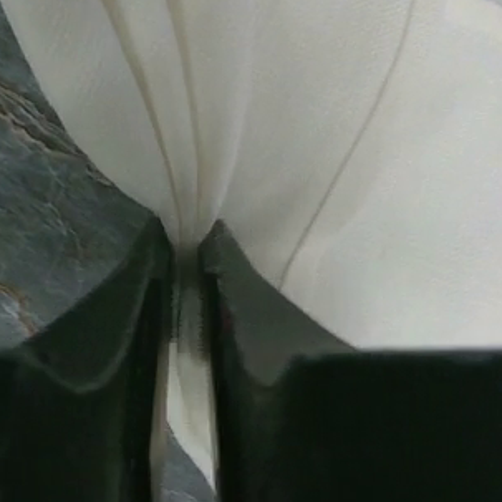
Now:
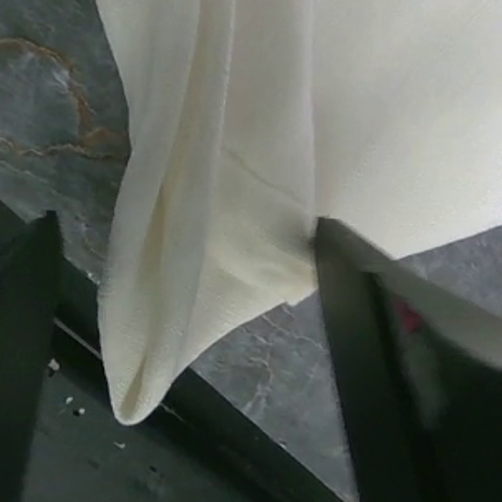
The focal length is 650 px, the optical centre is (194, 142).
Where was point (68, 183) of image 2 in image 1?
hidden
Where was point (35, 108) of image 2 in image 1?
out of view
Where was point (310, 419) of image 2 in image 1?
out of view
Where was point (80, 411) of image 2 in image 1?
out of view
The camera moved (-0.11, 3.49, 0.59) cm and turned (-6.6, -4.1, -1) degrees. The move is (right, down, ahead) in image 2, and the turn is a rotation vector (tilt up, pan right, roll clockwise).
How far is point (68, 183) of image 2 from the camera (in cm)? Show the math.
In image 1: hidden, so can't triangulate
Depth by eye ~ 15.9 cm
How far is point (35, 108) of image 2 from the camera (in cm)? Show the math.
In image 1: out of view, so can't triangulate
Depth by eye ~ 14.9 cm
